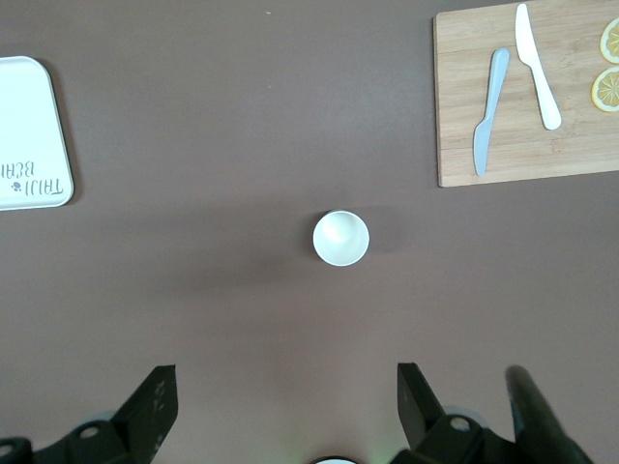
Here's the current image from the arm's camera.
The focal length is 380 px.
In the actual world, the point at (141,72) is how far from the point at (529,194)?

approx. 0.612 m

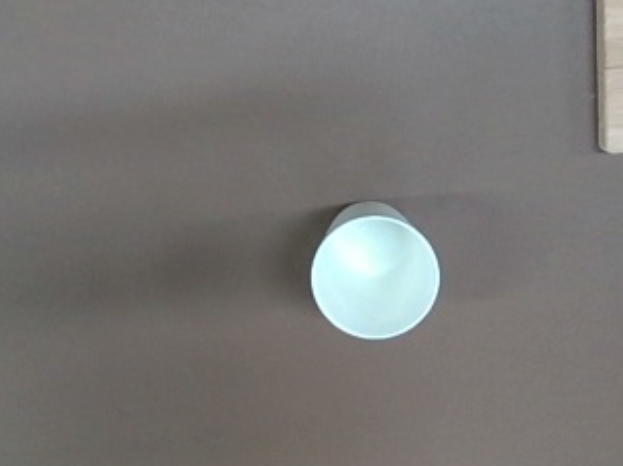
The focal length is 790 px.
In the actual world, the point at (589,235) is how far from the point at (21,49)?

approx. 0.403 m

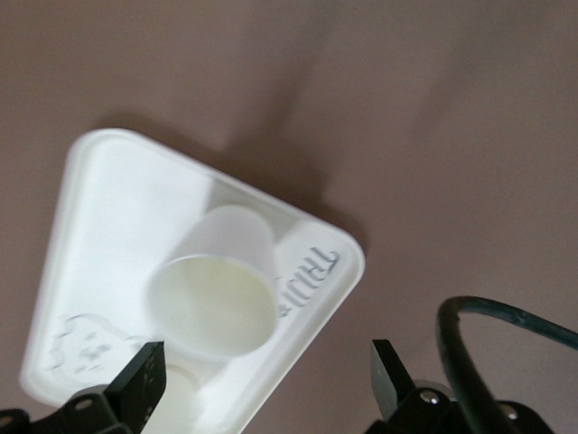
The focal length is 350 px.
In the actual world, the point at (247,49) is how far from the point at (195,149)?

approx. 0.074 m

